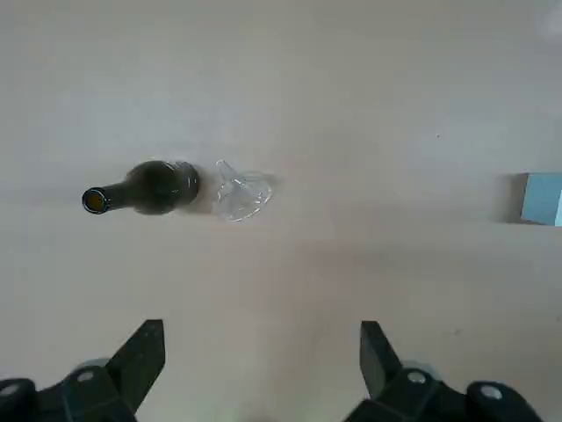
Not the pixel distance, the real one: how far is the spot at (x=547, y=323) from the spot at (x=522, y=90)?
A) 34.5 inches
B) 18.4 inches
B
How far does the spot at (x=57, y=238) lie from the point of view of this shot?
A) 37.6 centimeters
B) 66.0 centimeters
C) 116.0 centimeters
B
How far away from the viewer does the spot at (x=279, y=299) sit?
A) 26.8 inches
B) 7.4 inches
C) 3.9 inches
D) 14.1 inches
A
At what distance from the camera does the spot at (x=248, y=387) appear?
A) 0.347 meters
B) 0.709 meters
B
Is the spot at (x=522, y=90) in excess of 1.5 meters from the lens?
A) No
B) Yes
A
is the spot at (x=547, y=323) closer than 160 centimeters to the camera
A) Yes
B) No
A
